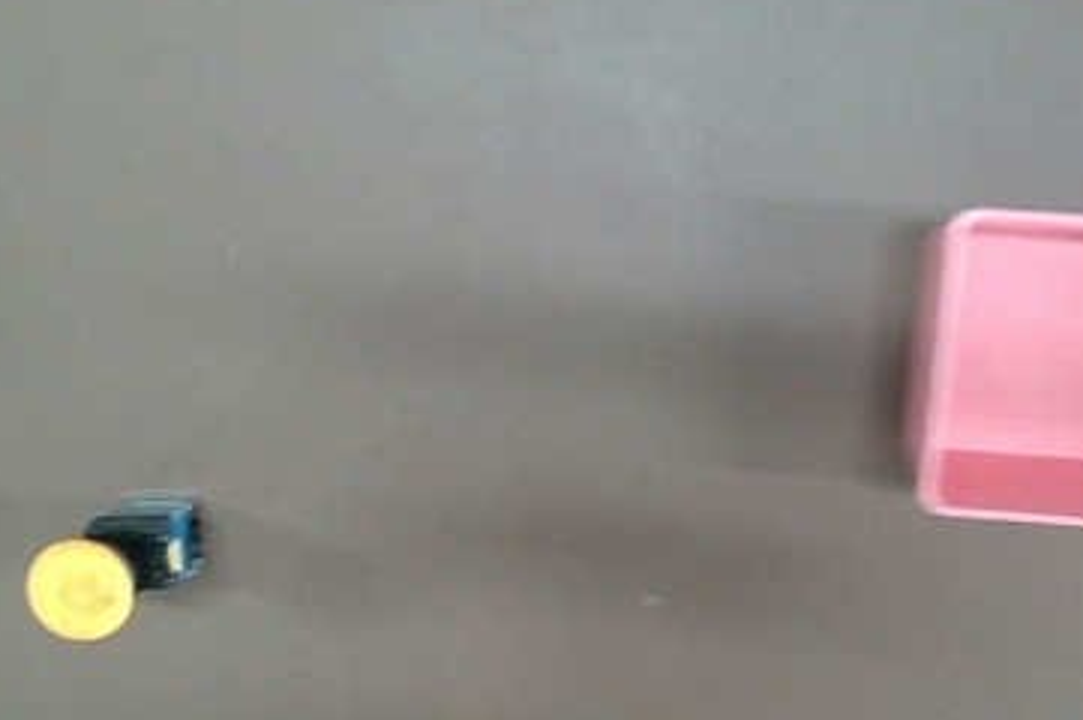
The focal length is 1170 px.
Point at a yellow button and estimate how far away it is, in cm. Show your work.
Location: (76, 583)
Edge pixels: (28, 591), (133, 591)
Span in pixels = 133 - 28 = 105 px
Actual span ≈ 4.1 cm
Distance from the camera = focal length · actual span / span in pixels = 1170 · 4.1 / 105 = 45.7 cm
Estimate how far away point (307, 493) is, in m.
0.499
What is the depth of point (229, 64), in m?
0.467
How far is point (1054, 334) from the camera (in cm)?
46.8
